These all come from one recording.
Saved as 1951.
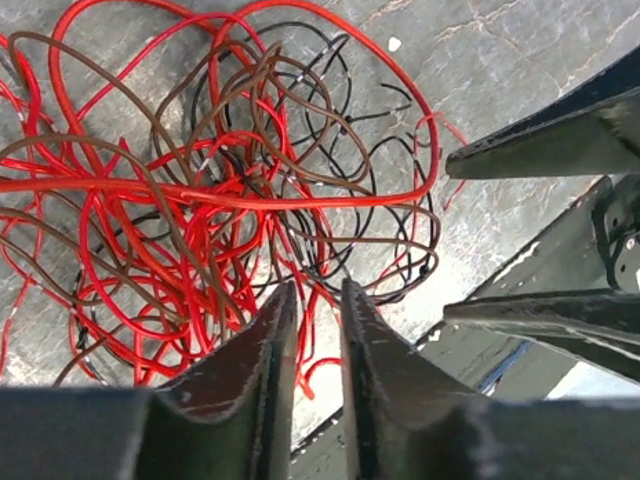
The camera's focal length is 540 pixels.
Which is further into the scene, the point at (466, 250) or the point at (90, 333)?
The point at (466, 250) is further.
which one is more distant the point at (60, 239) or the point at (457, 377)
That's the point at (457, 377).
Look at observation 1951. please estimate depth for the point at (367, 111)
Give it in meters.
Its depth is about 0.249 m.
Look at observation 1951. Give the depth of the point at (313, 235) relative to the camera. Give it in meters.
It's about 0.241 m away.
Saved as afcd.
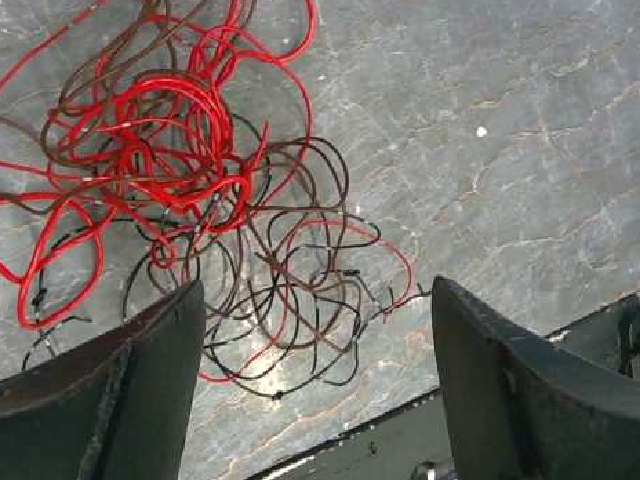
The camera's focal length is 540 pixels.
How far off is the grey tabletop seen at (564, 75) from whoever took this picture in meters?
Roughly 0.356 m.
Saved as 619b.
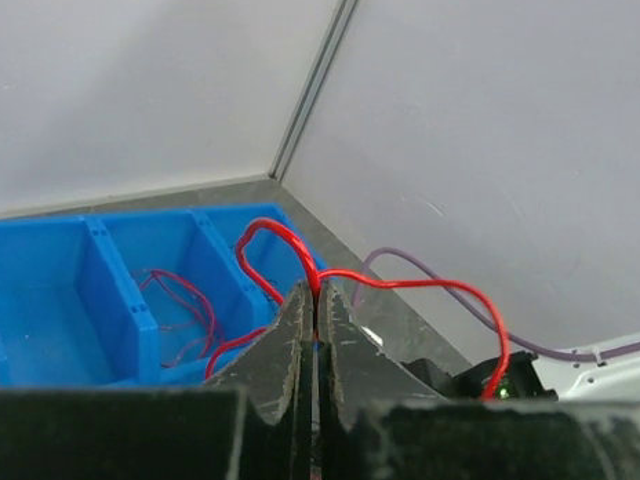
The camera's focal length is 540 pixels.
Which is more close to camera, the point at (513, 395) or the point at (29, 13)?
Going with the point at (513, 395).
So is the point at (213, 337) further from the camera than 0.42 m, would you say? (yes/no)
yes
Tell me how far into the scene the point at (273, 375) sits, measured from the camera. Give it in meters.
Close to 0.092 m.
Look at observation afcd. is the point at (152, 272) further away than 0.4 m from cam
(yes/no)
no
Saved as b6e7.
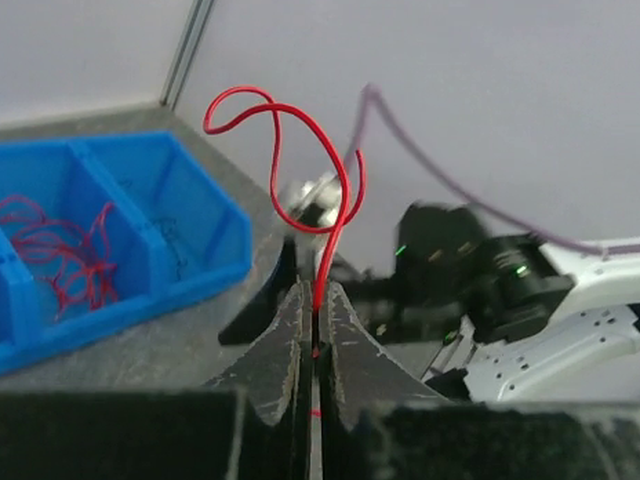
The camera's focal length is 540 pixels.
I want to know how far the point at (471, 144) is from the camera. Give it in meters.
0.833 m or so.
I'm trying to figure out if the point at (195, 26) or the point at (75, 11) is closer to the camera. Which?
I'd say the point at (75, 11).
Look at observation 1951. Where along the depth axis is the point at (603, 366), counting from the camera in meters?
That's 0.176 m.
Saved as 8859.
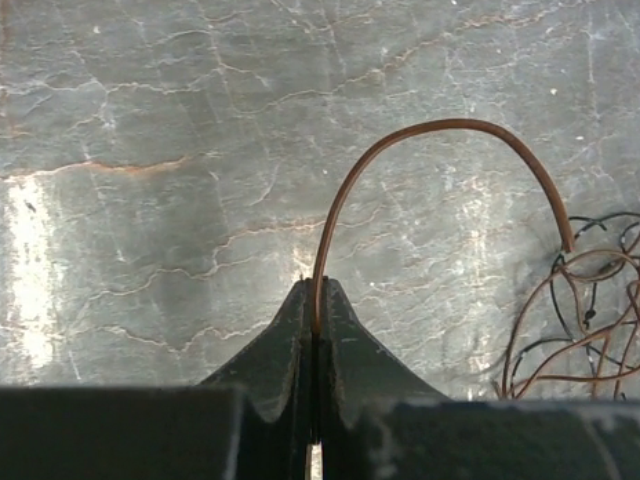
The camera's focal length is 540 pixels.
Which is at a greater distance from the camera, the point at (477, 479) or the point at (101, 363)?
The more distant is the point at (101, 363).
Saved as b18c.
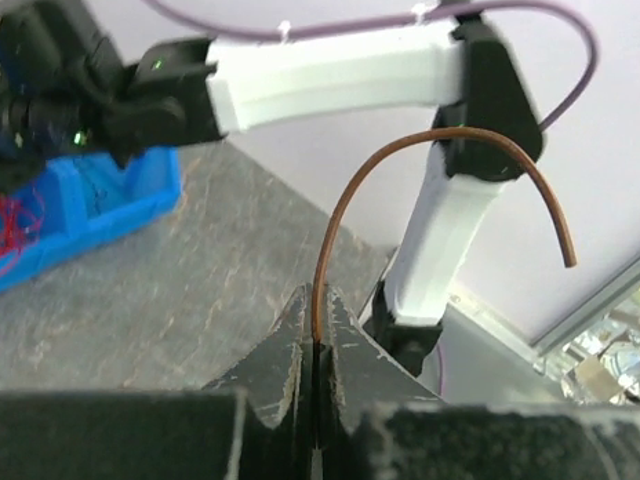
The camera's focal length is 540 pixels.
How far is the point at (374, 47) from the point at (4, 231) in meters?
roughly 0.432 m
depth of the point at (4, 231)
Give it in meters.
I'd say 0.562 m.
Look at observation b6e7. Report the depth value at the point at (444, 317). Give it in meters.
0.408 m, roughly.
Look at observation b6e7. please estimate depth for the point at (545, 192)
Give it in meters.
0.800 m.
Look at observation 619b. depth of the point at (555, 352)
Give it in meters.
Estimated at 0.522 m.
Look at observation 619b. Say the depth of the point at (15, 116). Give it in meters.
0.744 m from the camera.
